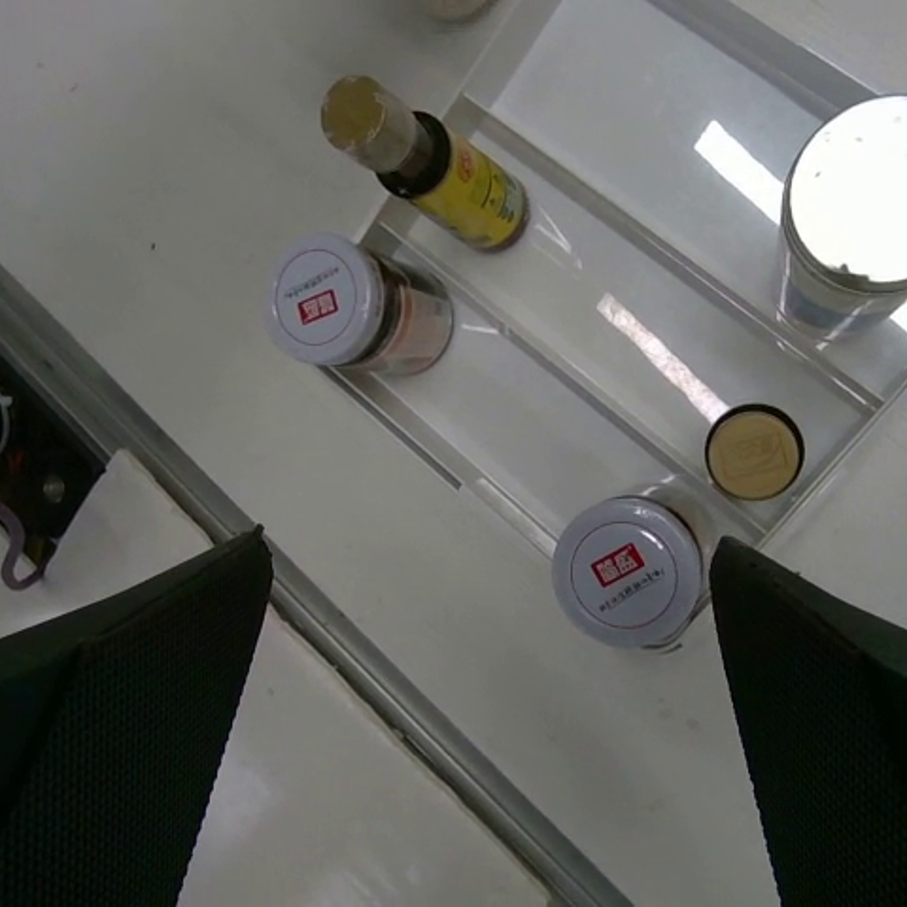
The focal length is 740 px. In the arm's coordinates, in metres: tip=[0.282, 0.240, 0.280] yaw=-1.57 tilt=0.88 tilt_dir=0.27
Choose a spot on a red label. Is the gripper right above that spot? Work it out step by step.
Red label: at (622, 562)
Going straight down, the gripper lands at: (659, 473)
Gap right in the picture ≈ -0.002 m
Gap up in the picture ≈ -0.031 m
Picture right, in the arm's axes = (cos(yaw), sin(yaw)) = (cos(-1.57), sin(-1.57)) = (0.001, -1.000)
Picture up, in the arm's axes = (-sin(yaw), cos(yaw)) = (1.000, 0.001)
Move = gap right * picture right + gap up * picture up = -0.002 * (0.001, -1.000) + (-0.031) * (1.000, 0.001) = (-0.031, 0.002) m
Target = tip + move = (0.282, 0.240) + (-0.031, 0.002) = (0.251, 0.242) m
Distance to move = sqrt((-0.031)^2 + 0.002^2) = 0.031 m
Lined up (within 0.02 m)? 0.031 >= 0.02, so no
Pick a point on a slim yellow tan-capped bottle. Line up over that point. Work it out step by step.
Slim yellow tan-capped bottle: at (420, 161)
Going straight down, the gripper lands at: (659, 473)
Gap right in the picture ≈ -0.083 m
Gap up in the picture ≈ 0.132 m
Picture right, in the arm's axes = (cos(yaw), sin(yaw)) = (cos(-1.57), sin(-1.57)) = (0.001, -1.000)
Picture up, in the arm's axes = (-sin(yaw), cos(yaw)) = (1.000, 0.001)
Move = gap right * picture right + gap up * picture up = -0.083 * (0.001, -1.000) + 0.132 * (1.000, 0.001) = (0.132, 0.083) m
Target = tip + move = (0.282, 0.240) + (0.132, 0.083) = (0.414, 0.323) m
Distance to move = sqrt(0.132^2 + 0.083^2) = 0.156 m
Lined up before the move (within 0.02 m)? 0.156 >= 0.02, so no
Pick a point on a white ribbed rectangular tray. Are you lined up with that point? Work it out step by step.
White ribbed rectangular tray: at (652, 121)
Going straight down, the gripper lands at: (659, 473)
Gap right in the picture ≈ -0.005 m
Gap up in the picture ≈ 0.183 m
Picture right, in the arm's axes = (cos(yaw), sin(yaw)) = (cos(-1.57), sin(-1.57)) = (0.001, -1.000)
Picture up, in the arm's axes = (-sin(yaw), cos(yaw)) = (1.000, 0.001)
Move = gap right * picture right + gap up * picture up = -0.005 * (0.001, -1.000) + 0.183 * (1.000, 0.001) = (0.183, 0.005) m
Target = tip + move = (0.282, 0.240) + (0.183, 0.005) = (0.465, 0.245) m
Distance to move = sqrt(0.183^2 + 0.005^2) = 0.183 m
Lined up (within 0.02 m)? 0.183 >= 0.02, so no
